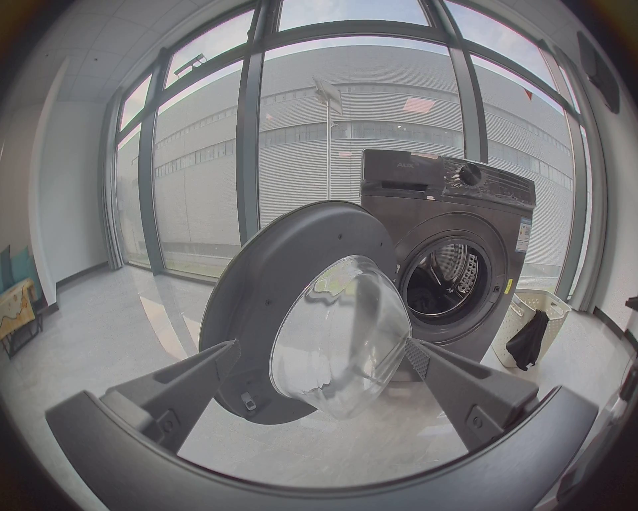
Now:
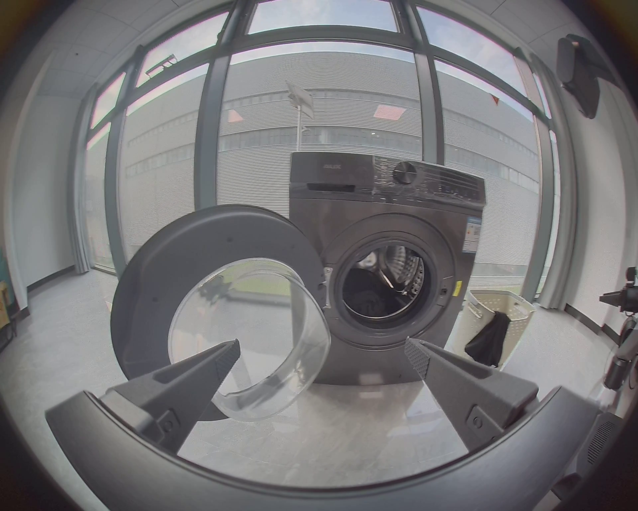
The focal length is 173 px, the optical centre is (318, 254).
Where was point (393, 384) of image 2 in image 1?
hidden
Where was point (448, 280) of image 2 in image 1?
[500, 278]
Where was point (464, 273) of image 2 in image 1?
[515, 271]
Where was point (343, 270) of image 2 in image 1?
[410, 268]
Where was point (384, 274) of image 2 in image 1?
[434, 272]
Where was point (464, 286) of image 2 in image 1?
[514, 285]
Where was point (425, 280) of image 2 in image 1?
[479, 277]
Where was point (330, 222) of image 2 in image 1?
[401, 220]
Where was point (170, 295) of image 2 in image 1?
[284, 297]
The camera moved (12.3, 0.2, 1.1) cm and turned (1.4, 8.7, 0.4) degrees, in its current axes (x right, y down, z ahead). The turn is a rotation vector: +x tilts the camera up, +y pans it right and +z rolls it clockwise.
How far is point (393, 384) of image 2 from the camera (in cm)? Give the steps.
In image 1: hidden, so can't triangulate
Depth ≈ 60.9 cm
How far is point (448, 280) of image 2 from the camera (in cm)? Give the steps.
In image 1: (500, 278)
Lens distortion: too large to triangulate
Depth ≈ 46.8 cm
